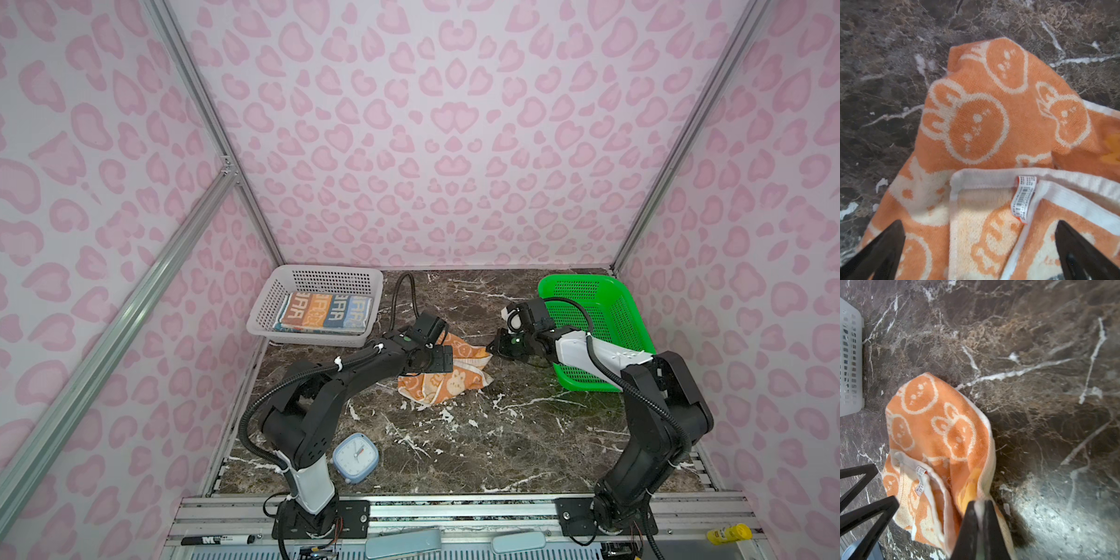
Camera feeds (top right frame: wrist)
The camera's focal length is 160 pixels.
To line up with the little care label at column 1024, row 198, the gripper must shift right.
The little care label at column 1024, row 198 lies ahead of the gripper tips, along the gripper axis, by 2.9 cm.
